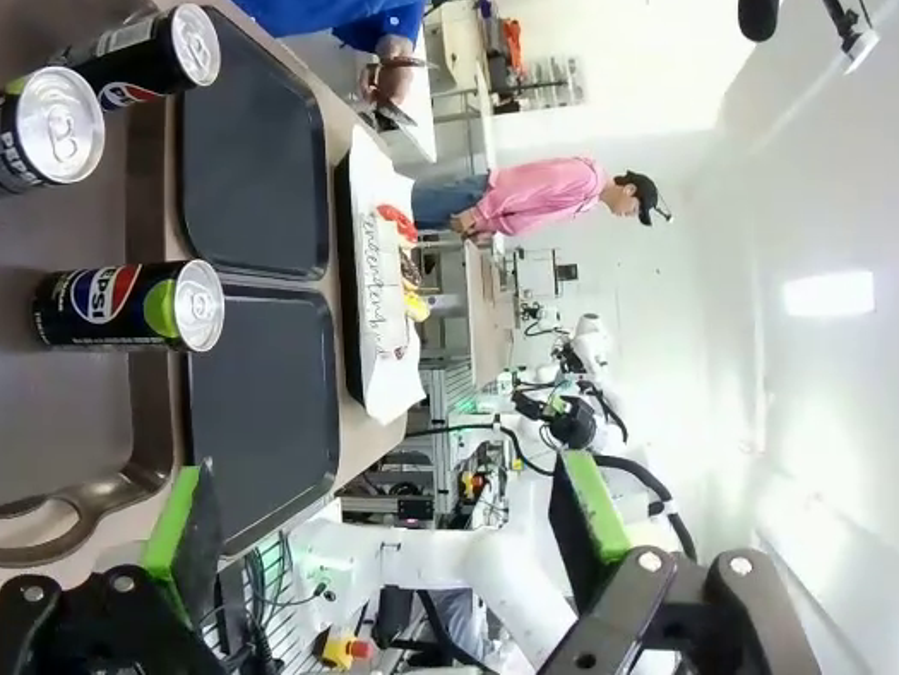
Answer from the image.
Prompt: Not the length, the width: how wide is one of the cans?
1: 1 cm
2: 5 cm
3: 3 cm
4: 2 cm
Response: 2: 5 cm

